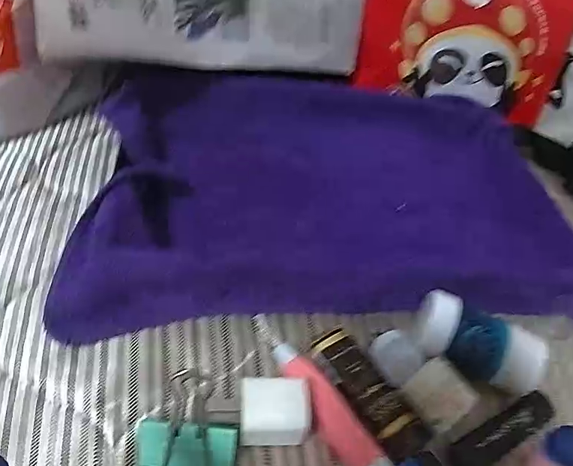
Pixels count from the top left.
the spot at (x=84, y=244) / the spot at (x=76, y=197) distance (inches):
3.6
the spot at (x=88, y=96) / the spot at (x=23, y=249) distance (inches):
7.2
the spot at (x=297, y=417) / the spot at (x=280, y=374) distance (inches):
1.6
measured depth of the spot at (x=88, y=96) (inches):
14.8
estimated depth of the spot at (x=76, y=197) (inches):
11.7
